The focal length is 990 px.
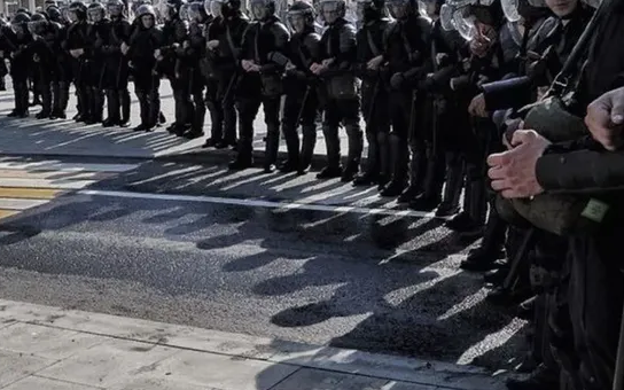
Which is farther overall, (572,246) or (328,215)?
(328,215)

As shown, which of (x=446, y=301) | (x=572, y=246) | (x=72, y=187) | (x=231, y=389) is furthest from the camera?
(x=72, y=187)

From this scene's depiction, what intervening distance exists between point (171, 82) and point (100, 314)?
898cm

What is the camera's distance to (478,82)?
7.82 meters

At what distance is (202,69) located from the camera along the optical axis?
12.6 m

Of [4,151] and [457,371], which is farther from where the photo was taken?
[4,151]

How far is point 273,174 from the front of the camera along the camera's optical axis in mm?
11120

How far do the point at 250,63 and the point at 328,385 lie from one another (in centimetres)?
695

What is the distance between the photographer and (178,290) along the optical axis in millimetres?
6499

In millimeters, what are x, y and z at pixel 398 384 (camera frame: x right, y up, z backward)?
(396, -877, -4603)

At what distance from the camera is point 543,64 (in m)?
3.89

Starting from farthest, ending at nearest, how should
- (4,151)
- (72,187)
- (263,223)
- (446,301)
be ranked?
(4,151) → (72,187) → (263,223) → (446,301)

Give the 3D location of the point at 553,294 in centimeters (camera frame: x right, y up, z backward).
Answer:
(92, -38, -387)

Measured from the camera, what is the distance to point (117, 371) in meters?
4.75

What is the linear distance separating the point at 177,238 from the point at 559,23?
4451mm

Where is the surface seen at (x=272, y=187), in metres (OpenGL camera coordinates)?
(-0.42, 0.08, -10.30)

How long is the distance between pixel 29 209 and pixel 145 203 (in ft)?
3.60

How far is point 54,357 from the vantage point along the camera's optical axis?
4.96 meters

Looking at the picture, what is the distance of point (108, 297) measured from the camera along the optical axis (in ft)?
20.8

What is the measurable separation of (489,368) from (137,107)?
47.5 feet

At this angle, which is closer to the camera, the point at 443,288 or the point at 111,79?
the point at 443,288

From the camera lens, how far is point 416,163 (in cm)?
945

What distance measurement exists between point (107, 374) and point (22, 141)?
33.5 ft
